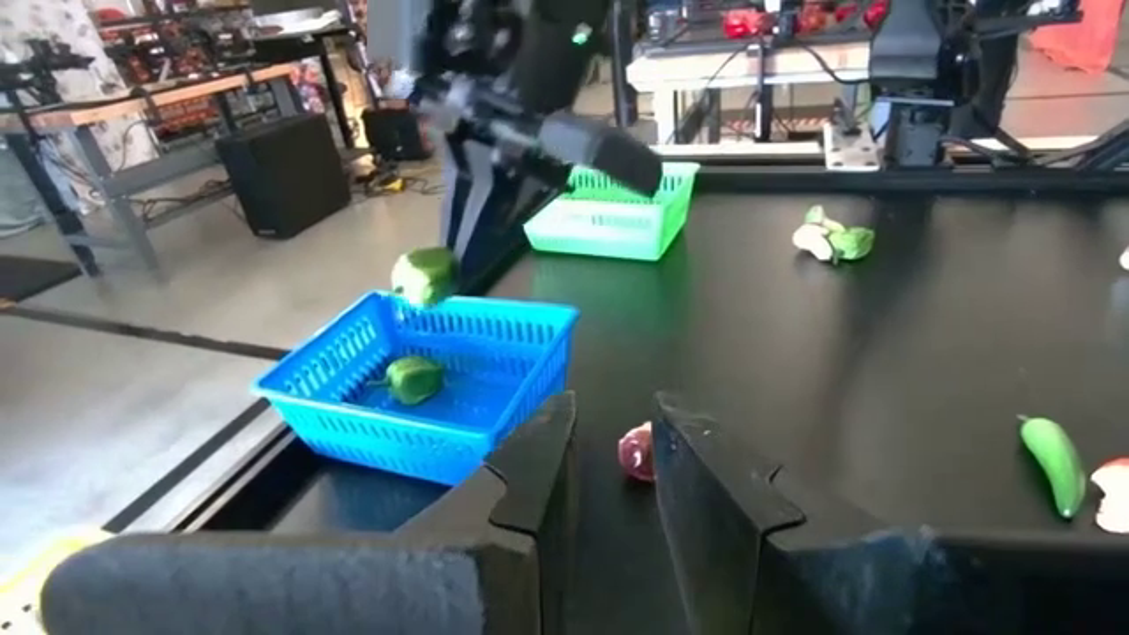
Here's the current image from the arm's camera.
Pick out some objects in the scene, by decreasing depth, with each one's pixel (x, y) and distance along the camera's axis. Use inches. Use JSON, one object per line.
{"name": "black speaker box", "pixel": [286, 175], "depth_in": 128.3}
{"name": "wooden workbench", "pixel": [57, 117], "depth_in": 106.6}
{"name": "wooden workbench", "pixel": [671, 78], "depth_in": 63.7}
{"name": "green and white vegetable", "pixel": [828, 240], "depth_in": 18.3}
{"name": "blue plastic basket", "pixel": [501, 358], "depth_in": 14.5}
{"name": "green chili pepper", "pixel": [415, 380], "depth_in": 13.9}
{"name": "green chili pepper", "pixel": [1048, 443], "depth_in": 10.4}

